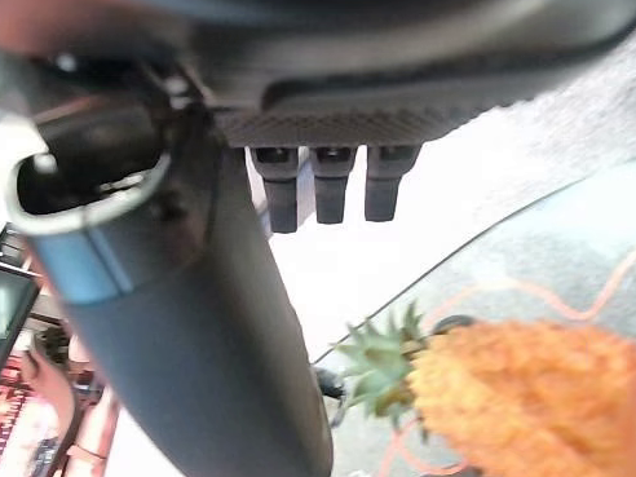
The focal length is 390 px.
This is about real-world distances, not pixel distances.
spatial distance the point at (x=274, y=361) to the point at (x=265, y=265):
0.7 inches.
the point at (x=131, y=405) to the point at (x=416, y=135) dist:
2.7 inches.
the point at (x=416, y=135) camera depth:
2.9 inches.
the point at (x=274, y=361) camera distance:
2.9 inches.
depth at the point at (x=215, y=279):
2.3 inches.
